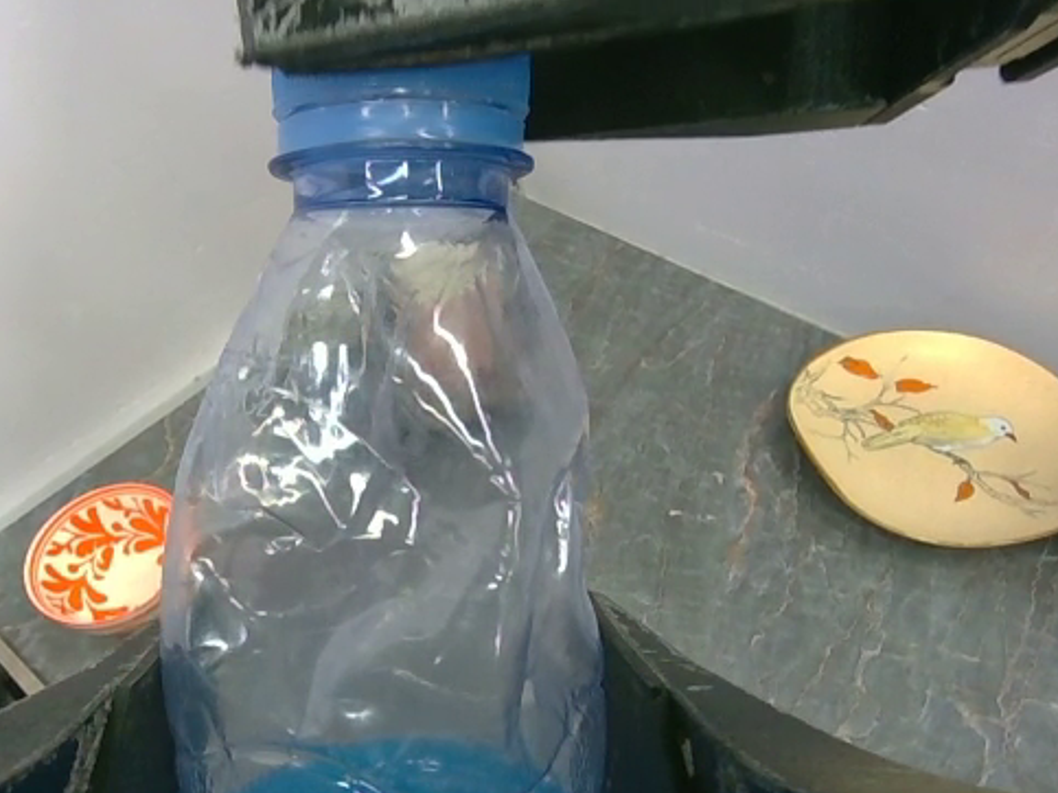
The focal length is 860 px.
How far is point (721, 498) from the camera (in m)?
0.610
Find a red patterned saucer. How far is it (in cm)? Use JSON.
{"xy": [95, 559], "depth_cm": 61.2}
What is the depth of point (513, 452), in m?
0.097
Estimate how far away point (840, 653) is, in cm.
52.8
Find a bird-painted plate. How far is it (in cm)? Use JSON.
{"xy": [943, 434], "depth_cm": 60.9}
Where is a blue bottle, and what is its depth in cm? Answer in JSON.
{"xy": [382, 653], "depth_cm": 9.5}
